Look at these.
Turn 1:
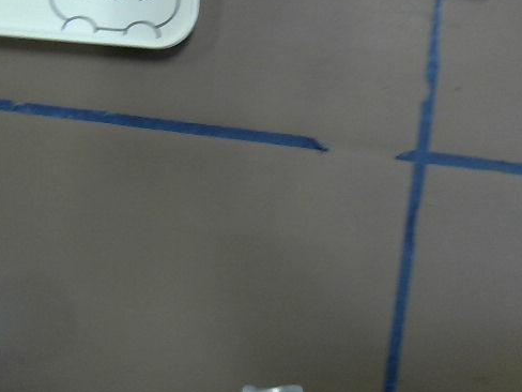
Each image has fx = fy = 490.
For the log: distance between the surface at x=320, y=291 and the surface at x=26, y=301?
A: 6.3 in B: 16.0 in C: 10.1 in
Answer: C
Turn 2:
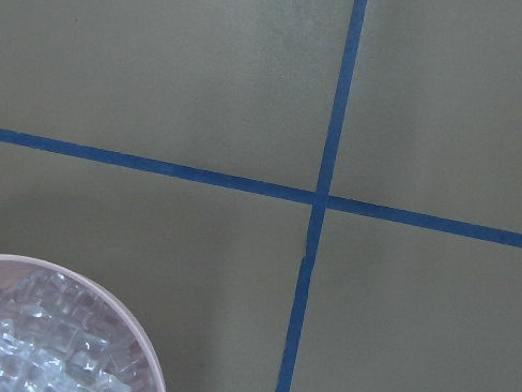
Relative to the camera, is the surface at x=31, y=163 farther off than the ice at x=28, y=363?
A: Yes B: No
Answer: A
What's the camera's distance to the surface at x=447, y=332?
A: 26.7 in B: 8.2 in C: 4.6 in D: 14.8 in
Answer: D
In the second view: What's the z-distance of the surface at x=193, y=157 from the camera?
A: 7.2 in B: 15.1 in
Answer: B
